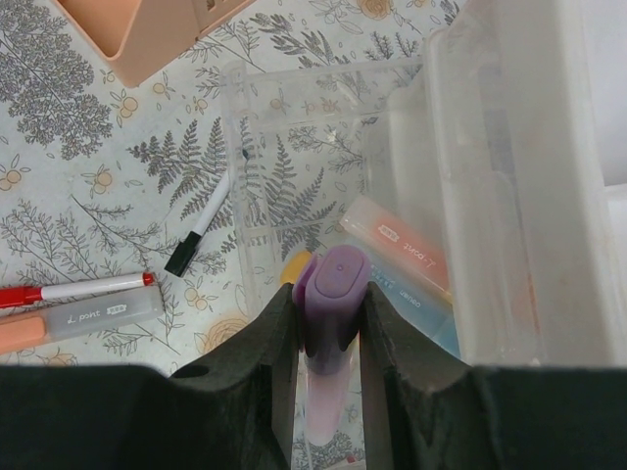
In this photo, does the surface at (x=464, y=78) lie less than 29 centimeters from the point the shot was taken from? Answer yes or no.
yes
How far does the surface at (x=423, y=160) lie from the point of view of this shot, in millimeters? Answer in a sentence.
The depth of the surface at (x=423, y=160) is 265 millimeters.
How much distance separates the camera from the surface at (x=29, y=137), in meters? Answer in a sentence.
The depth of the surface at (x=29, y=137) is 0.313 meters.
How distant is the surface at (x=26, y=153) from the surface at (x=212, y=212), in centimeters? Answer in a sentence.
A straight line from the surface at (x=212, y=212) to the surface at (x=26, y=153) would be 13.9 centimeters long.
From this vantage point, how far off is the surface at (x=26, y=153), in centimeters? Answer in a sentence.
The camera is separated from the surface at (x=26, y=153) by 31.1 centimeters.
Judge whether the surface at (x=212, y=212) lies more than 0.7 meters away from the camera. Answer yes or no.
no
